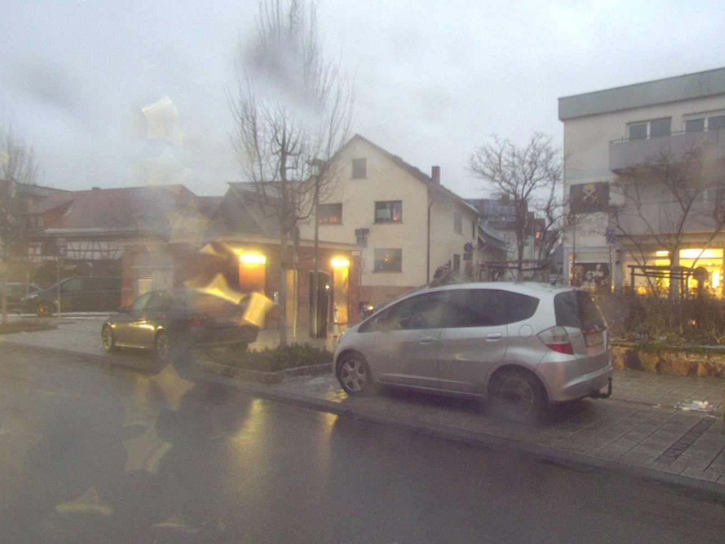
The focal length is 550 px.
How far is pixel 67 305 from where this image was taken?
26517 millimetres

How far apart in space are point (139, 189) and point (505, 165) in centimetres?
5135

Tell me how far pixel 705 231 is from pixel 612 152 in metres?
5.03

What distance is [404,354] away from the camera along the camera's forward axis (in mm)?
6783

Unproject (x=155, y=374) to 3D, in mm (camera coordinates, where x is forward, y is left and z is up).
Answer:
(10708, 3822, -1857)

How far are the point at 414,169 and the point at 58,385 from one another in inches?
1209

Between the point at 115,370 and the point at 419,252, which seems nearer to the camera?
the point at 115,370

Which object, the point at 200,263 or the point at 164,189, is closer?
the point at 200,263

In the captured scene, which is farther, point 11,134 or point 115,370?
point 11,134

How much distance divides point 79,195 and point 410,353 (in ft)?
199

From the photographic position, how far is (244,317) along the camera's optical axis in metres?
11.3

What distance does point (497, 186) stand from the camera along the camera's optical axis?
1321 cm

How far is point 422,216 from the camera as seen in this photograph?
30238mm

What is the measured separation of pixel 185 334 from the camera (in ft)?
35.1

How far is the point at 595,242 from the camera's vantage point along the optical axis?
25.0 metres

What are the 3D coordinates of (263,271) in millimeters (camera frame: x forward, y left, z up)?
(18283, 3175, 15)

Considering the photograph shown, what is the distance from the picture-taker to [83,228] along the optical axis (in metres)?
53.8

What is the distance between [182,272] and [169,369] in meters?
8.88

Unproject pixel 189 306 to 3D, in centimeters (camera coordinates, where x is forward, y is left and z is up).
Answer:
(1092, 327, -64)

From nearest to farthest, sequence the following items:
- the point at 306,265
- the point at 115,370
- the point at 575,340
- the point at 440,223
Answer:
the point at 575,340 → the point at 115,370 → the point at 306,265 → the point at 440,223

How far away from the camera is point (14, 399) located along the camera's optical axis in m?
7.82

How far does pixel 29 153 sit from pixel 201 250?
23.6ft

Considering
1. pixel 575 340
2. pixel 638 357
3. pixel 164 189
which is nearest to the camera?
pixel 575 340
